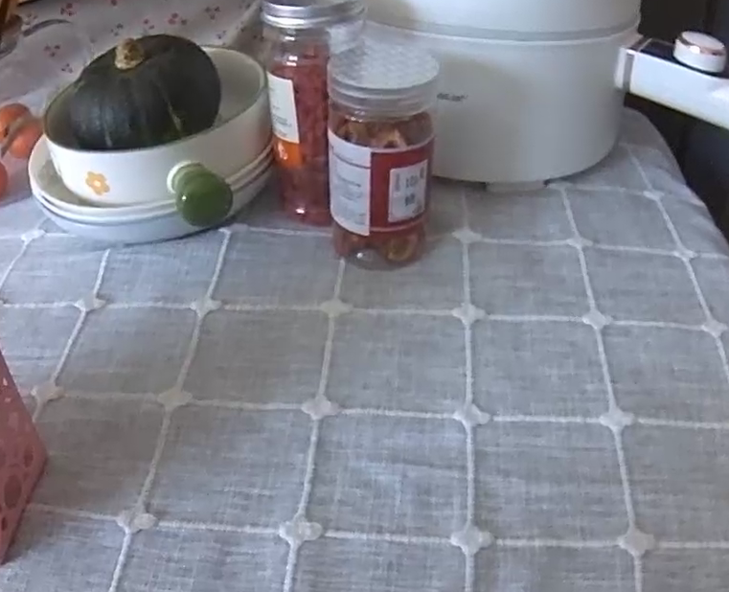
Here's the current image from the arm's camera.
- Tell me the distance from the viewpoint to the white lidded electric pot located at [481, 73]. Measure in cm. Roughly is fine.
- About 41 cm from the camera.
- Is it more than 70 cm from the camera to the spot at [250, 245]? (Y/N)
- N
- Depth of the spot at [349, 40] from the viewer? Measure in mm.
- Close to 376 mm.
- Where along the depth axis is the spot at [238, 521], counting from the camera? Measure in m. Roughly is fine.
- It's roughly 0.28 m from the lens.
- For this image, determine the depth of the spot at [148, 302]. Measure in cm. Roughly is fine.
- That's 39 cm.
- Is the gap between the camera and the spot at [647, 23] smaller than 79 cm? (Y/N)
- Y
